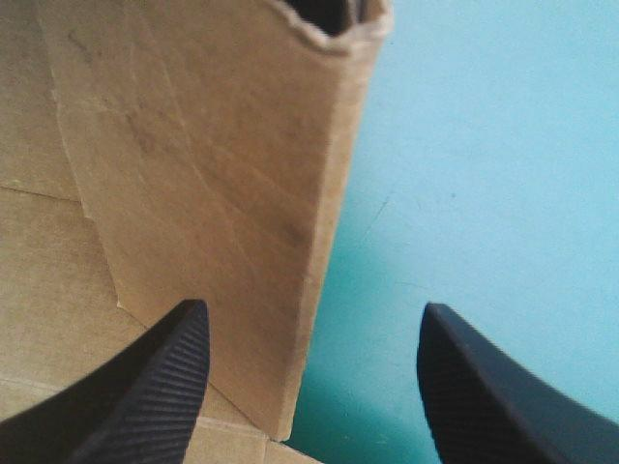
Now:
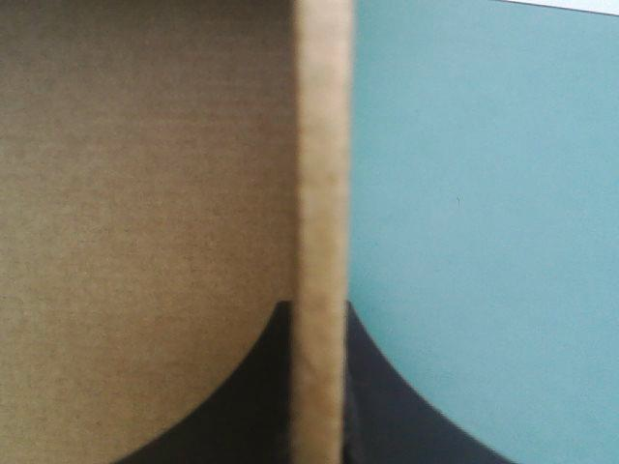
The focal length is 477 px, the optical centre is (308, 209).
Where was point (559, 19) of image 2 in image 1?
out of view
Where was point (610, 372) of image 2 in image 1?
out of view
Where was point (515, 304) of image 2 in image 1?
[568, 48]
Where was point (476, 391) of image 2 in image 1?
[493, 168]
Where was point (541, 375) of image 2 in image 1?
[587, 149]
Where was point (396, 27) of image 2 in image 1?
out of view
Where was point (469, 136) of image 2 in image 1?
out of view
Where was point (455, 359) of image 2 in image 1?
[469, 124]
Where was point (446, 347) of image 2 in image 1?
[459, 108]
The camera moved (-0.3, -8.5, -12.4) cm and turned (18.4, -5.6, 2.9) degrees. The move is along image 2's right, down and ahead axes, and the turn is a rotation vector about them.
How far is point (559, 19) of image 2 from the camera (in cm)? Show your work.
Same point in image 1: out of view, so can't triangulate
Depth ≈ 45.2 cm
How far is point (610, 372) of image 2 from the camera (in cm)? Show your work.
Same point in image 1: out of view, so can't triangulate
Depth ≈ 35.4 cm
